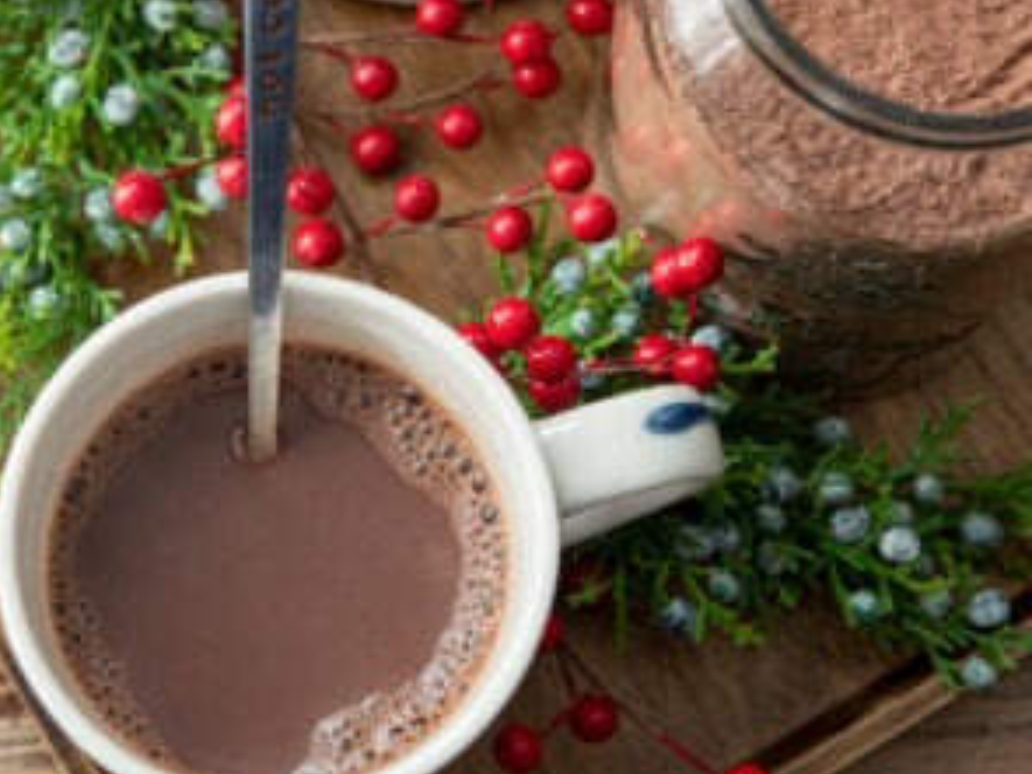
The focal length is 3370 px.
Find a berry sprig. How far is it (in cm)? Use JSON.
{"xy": [400, 117], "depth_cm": 66.0}
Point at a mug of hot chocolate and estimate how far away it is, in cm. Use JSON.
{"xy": [302, 541], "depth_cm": 58.5}
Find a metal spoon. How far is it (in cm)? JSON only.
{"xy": [267, 124], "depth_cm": 53.6}
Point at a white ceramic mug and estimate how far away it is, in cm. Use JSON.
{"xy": [470, 394], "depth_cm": 56.9}
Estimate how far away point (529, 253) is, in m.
0.641
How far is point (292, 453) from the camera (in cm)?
59.2
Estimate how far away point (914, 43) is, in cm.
58.5
